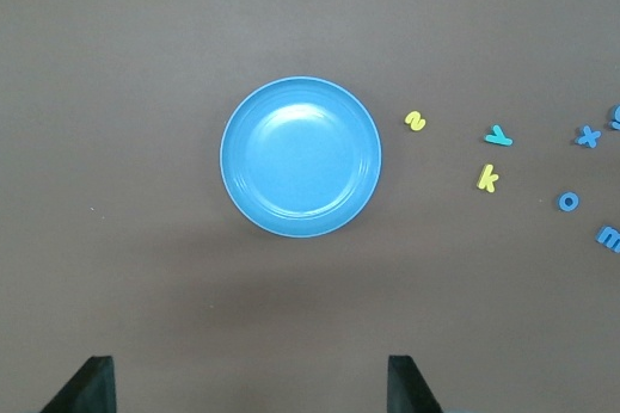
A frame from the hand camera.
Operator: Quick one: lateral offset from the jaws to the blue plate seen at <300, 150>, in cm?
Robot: To be in line with the blue plate seen at <300, 150>, the fingertips should slide 3.2 cm right.
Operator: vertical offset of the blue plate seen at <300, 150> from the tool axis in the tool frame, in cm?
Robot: From the hand camera's perspective, the blue plate seen at <300, 150> is offset from the gripper centerline by 7.6 cm up.
